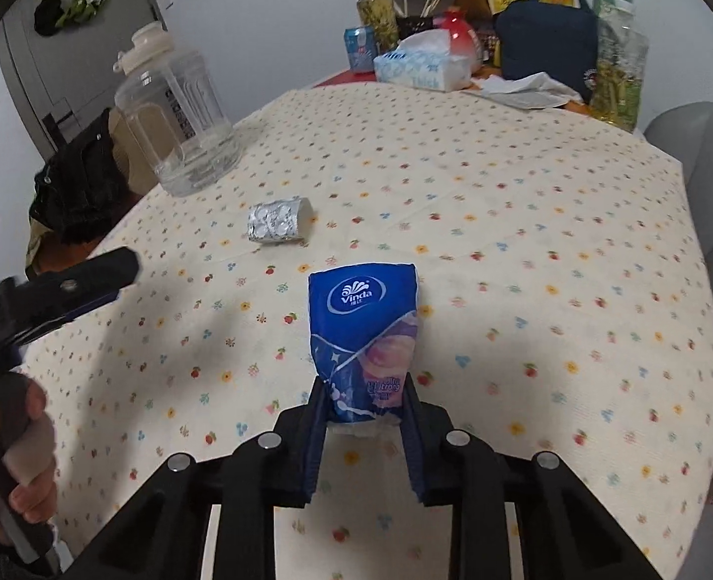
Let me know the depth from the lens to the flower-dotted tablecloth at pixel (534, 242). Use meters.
0.185 m.

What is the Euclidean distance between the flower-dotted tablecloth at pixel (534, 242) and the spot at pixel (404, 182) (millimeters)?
118 mm.

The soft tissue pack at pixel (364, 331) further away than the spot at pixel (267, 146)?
No.

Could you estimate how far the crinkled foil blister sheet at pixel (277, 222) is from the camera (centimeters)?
21.0 cm.

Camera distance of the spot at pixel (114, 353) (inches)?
7.7 in.

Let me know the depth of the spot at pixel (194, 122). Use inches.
10.8 in.

